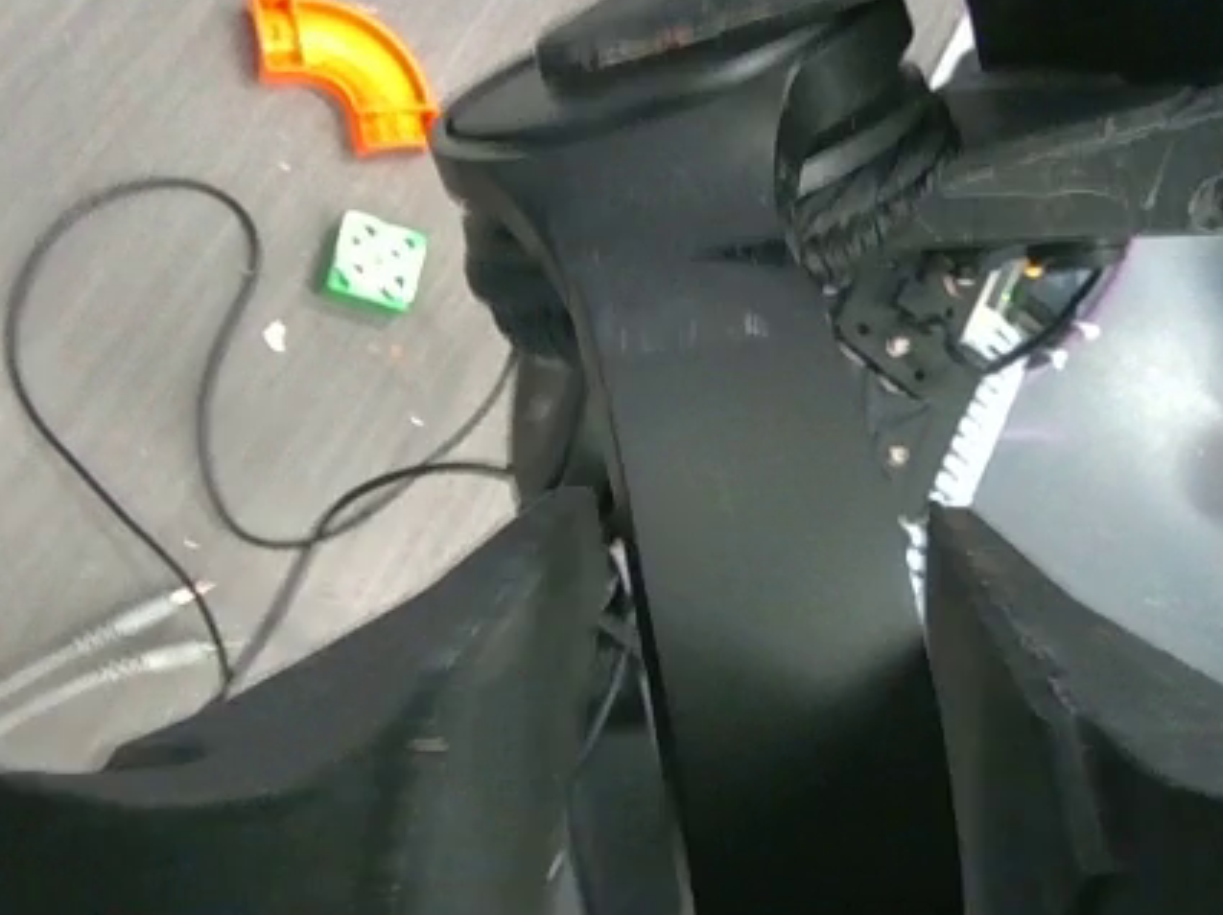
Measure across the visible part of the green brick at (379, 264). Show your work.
Actual size ≈ 3.5 cm
Endpoints: (333, 252), (422, 275)
Size in the image = √((422 - 333)² + (275 - 252)²) = 92 px
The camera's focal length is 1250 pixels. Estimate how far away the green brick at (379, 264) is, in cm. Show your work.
Depth = focal length × actual size / size in the image = 1250 × 3.5 / 92 = 47.6 cm
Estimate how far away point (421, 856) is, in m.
0.082
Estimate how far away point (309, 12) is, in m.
0.488
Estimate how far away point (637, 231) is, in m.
0.145
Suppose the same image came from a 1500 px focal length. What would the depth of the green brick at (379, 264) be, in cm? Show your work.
Depth = focal length × actual size / size in the image = 1500 × 3.5 / 92 = 57.1 cm
